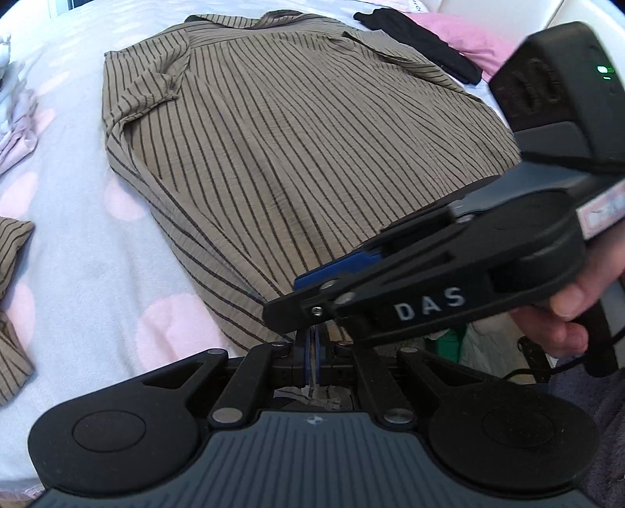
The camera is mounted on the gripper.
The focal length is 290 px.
Which of the point at <225, 139> and the bed near <90, 250> is at the greater distance from the camera?
1: the point at <225, 139>
2: the bed near <90, 250>
1
How far away does the brown striped shirt near <273, 156> sit from the point where this was shot?
1: 38.2 cm
2: 55.7 cm
3: 26.2 cm
3
The point at <96, 347> is how far from the camera?
1: 10.7 cm
2: 17.2 cm
3: 27.7 cm
2
I'd like the distance from the camera to the point at <297, 501>.
1: 3.7 cm
2: 2.6 cm
3: 5.2 cm
4: 1.9 cm
1
What's the range from the camera to the point at <304, 40>?
1: 19.6 cm
2: 4.6 cm
3: 40.5 cm
4: 9.5 cm
3
